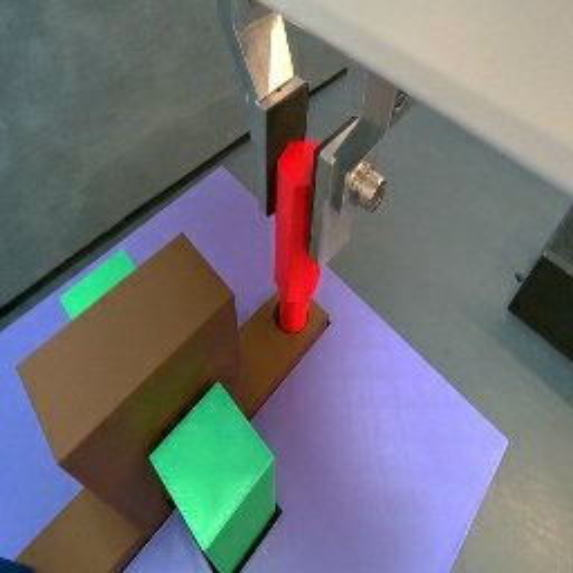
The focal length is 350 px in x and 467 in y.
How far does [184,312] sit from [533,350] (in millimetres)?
265

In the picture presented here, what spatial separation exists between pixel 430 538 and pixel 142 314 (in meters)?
0.141

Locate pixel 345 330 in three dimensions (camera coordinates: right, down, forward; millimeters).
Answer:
(38, 18, 203)

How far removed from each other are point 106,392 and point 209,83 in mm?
308

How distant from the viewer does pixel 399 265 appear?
297mm

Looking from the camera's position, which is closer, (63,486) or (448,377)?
(63,486)

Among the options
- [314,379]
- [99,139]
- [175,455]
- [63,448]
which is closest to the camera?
[63,448]

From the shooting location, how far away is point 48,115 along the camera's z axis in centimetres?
28.2

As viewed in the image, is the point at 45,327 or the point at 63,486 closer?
the point at 63,486

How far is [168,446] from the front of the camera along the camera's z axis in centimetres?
11.7

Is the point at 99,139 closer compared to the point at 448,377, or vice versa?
the point at 448,377

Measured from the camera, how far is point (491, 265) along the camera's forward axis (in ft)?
0.978

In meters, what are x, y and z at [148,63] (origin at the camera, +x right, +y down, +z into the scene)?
(-0.121, -0.156, 0.321)

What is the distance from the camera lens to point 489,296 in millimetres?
282

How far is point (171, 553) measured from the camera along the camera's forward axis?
0.150 metres

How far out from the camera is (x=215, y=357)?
0.126 m

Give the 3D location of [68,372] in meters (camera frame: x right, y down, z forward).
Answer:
(-0.063, 0.019, 0.103)

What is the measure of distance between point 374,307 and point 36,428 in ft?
0.743

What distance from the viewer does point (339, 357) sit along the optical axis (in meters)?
0.195

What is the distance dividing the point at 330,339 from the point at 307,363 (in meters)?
0.018

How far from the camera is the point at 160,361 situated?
0.346ft

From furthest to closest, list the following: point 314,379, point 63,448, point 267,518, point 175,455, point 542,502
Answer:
point 542,502 > point 314,379 > point 267,518 > point 175,455 > point 63,448

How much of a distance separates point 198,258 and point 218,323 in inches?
0.77
